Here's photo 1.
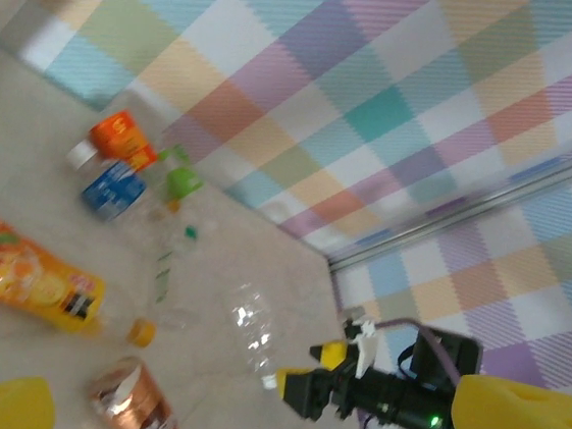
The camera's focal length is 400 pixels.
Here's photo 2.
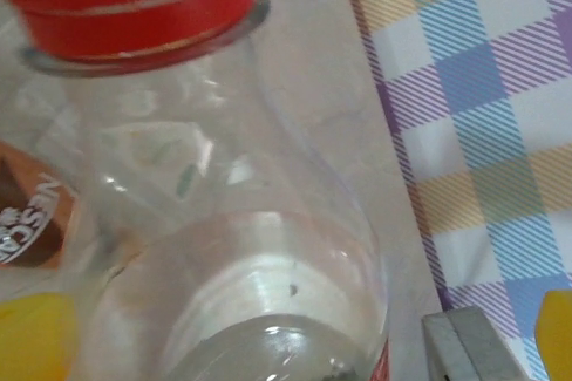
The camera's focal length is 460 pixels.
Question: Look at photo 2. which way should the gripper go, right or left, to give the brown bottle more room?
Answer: Right

